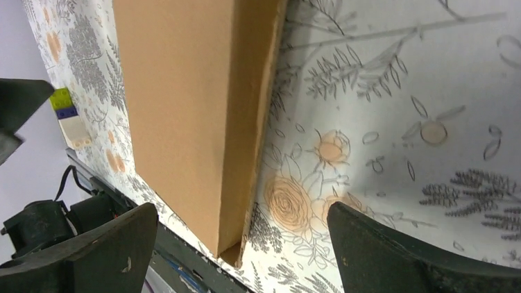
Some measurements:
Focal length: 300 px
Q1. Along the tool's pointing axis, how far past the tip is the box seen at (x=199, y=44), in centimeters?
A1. Roughly 5.8 centimeters.

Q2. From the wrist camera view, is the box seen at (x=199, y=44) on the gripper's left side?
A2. Yes.

